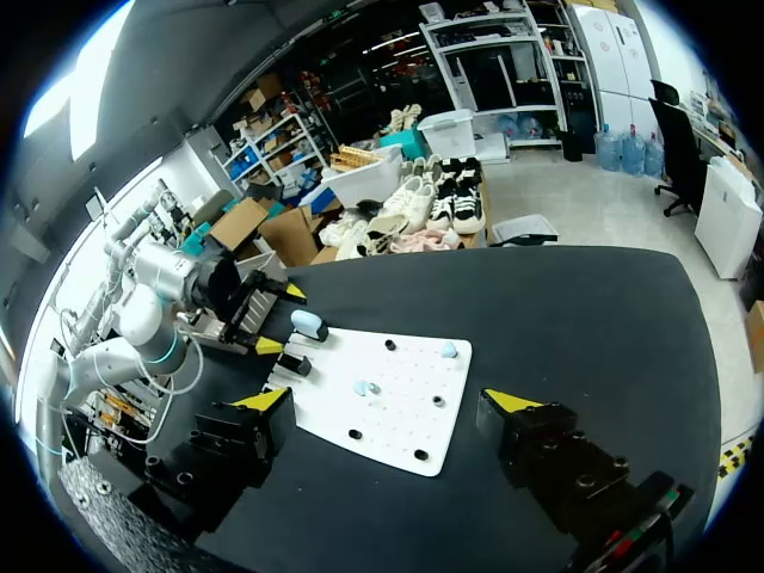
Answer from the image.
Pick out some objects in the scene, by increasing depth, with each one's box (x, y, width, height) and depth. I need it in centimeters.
- white pegboard: [266, 328, 206, 148]; 27.0 cm
- light blue plastic part: [442, 341, 16, 17]; 27.2 cm
- light blue plastic part: [291, 309, 31, 30]; 34.4 cm
- black and white sneaker: [452, 183, 34, 52]; 78.7 cm
- black and white sneaker: [426, 178, 31, 52]; 84.6 cm
- white sneaker: [350, 215, 58, 44]; 86.5 cm
- white sneaker: [403, 184, 32, 51]; 92.7 cm
- white sneaker: [380, 177, 43, 39]; 95.9 cm
- white plastic bin: [418, 109, 58, 49]; 109.0 cm
- white plastic bin: [322, 144, 80, 64]; 113.1 cm
- cardboard box: [210, 198, 59, 55]; 126.1 cm
- cardboard box: [259, 209, 60, 57]; 161.2 cm
- cardboard box: [267, 150, 25, 21]; 322.2 cm

